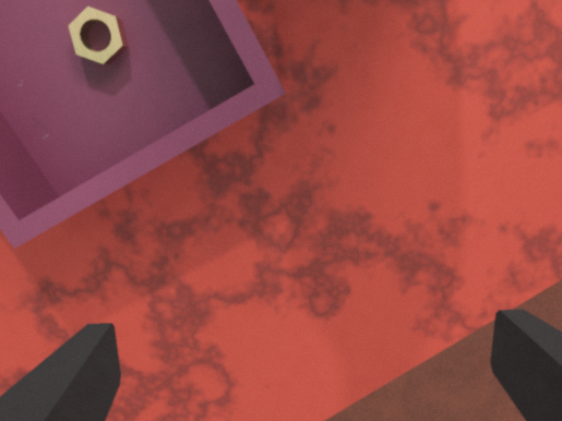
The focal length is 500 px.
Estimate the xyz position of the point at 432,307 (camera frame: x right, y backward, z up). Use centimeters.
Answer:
(6.4, -20.9, -4.0)

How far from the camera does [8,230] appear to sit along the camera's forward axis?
155 millimetres

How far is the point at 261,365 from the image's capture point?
21.2cm

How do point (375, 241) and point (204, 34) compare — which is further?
point (375, 241)

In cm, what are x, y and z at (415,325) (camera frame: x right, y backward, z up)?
(5.7, -21.1, -4.9)

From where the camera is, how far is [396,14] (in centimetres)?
18.1

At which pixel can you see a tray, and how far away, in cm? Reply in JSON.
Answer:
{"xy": [66, 101], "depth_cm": 17.9}

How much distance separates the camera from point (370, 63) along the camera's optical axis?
0.184 metres

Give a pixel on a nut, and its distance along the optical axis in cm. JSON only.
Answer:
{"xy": [82, 36], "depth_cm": 16.9}

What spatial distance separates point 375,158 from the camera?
193 mm

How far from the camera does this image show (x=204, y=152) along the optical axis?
189mm

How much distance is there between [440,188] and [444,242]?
0.023m

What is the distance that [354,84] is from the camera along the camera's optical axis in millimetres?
186

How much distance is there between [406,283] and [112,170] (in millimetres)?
124

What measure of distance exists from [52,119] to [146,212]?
48 mm

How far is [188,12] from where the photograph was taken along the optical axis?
174mm

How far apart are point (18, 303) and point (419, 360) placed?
17.0cm
